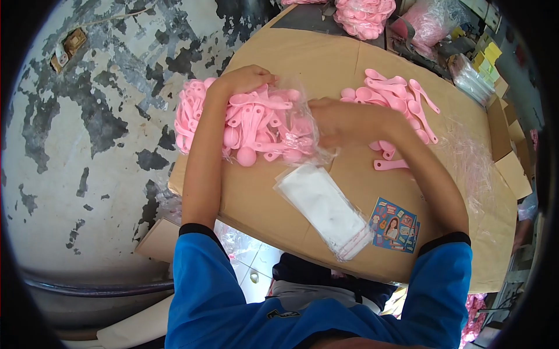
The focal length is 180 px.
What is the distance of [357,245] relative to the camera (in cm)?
25.6

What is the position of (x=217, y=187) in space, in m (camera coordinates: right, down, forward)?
(-0.101, 0.029, 0.300)

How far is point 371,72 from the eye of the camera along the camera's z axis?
34.1cm

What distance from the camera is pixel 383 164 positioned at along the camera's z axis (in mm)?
291

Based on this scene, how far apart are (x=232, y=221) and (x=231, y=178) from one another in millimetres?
82

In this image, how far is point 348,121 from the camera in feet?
0.692

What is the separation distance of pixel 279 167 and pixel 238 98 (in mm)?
148

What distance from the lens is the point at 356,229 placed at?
265 mm

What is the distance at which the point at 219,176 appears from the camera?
304 mm

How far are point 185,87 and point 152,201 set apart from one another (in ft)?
2.565

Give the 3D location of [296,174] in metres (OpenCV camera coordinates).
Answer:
(0.036, 0.006, 0.318)

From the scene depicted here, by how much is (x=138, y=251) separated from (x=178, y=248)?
98.3 cm

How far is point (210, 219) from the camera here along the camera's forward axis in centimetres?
29.0

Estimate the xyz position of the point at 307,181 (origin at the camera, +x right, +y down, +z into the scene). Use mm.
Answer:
(55, 17, 308)

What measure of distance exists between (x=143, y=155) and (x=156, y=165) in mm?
118

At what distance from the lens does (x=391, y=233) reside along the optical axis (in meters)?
0.250

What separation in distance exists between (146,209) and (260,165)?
0.893 meters

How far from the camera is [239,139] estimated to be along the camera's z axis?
0.324 meters
